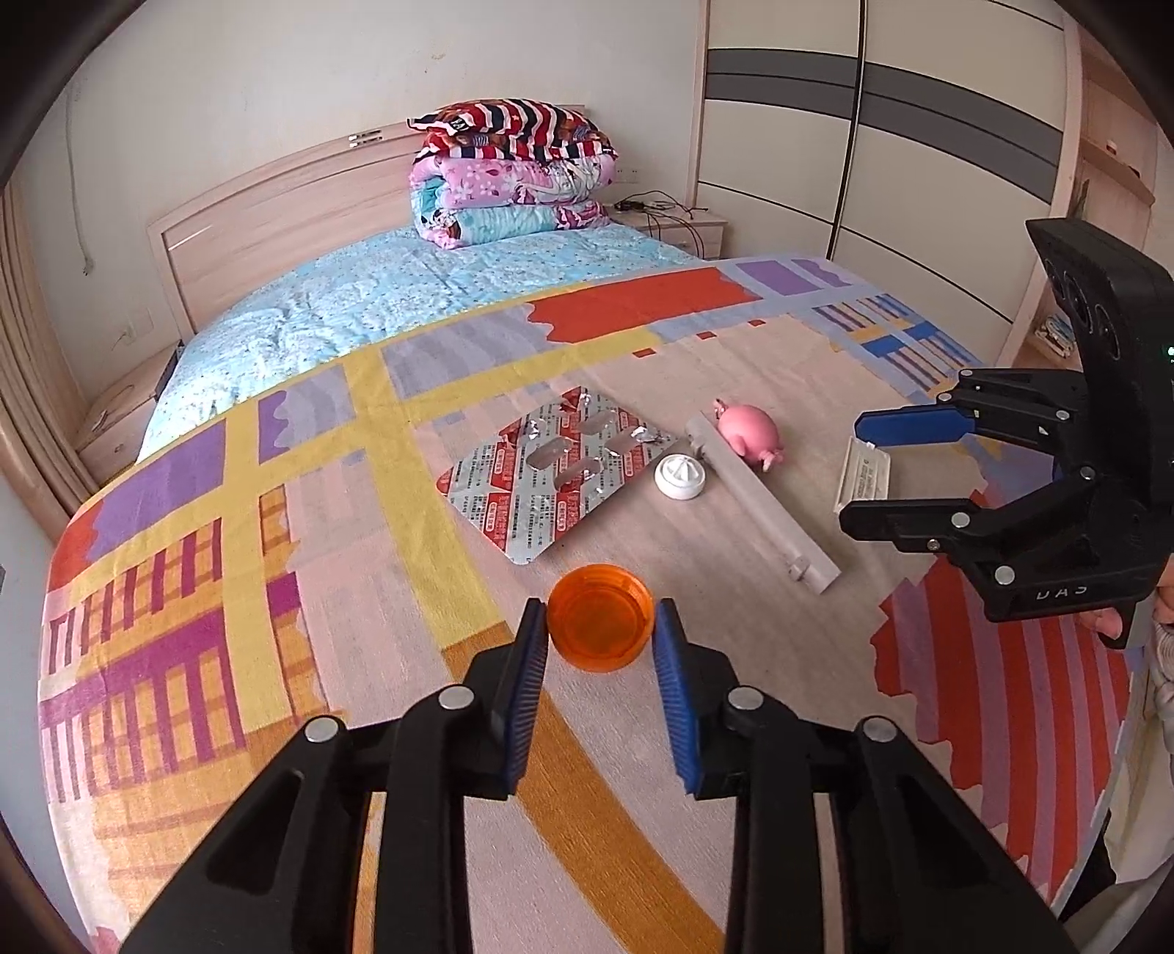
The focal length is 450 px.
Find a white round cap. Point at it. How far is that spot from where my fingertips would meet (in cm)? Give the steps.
Where the fingertips would meet: at (598, 618), depth ≈ 13.1 cm
White round cap: at (682, 477), depth ≈ 18.4 cm
Forward = object depth - fingertip depth = 18.4 - 13.1 = 5.3 cm
Right of the fingertips ≈ 3.4 cm
Down from the fingertips ≈ -4.5 cm
Straight-line distance = √(forward² + right² + down²) = √(5.3² + 3.4² + (-4.5)²) = 7.7 cm
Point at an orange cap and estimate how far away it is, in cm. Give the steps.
Position in the image: (601, 618)
Edge pixels: (601, 563), (601, 673)
Size in pixels = 673 - 563 = 110 px
Real size ≈ 3.1 cm
Distance = focal length × real size / size in pixels = 450 × 3.1 / 110 = 12.7 cm
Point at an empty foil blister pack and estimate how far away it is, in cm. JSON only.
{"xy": [547, 477], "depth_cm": 18.0}
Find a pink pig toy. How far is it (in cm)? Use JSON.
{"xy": [748, 433], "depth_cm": 18.4}
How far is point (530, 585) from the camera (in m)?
0.158
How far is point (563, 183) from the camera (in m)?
1.193
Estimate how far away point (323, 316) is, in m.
0.920
